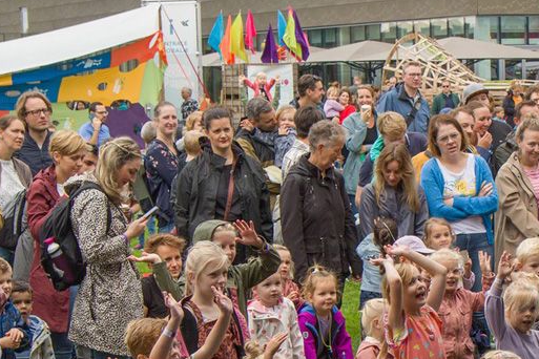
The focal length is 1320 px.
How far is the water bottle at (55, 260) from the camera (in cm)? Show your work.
Endpoints: (53, 237), (61, 278)
Real size ≈ 23.4 cm
Apparent size = √((61 - 53)² + (278 - 237)²) = 42 px
Distance from the camera = focal length × real size / apparent size = 1320 × 23.4 / 42 = 735.4 cm
